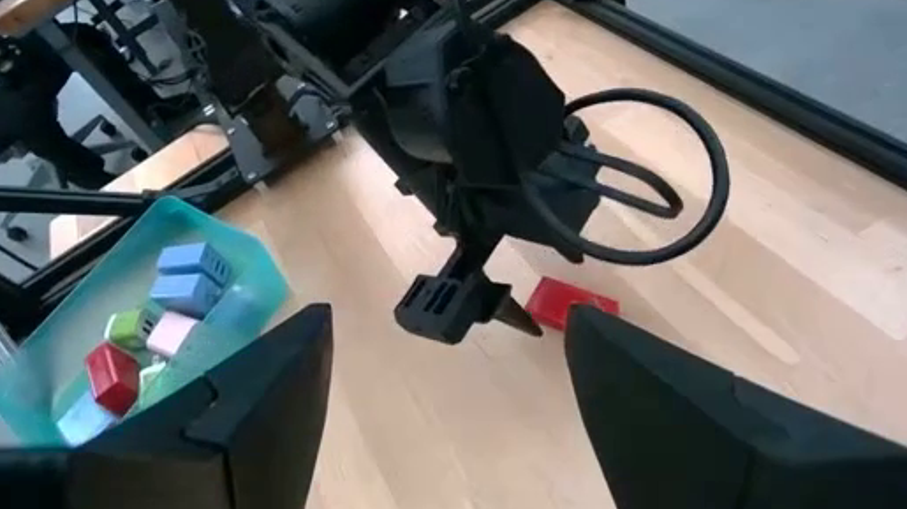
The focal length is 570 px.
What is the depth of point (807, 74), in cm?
154.7
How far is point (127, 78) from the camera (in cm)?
197.2
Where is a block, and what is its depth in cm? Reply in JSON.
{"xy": [110, 363], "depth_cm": 52.4}
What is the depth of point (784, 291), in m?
0.397
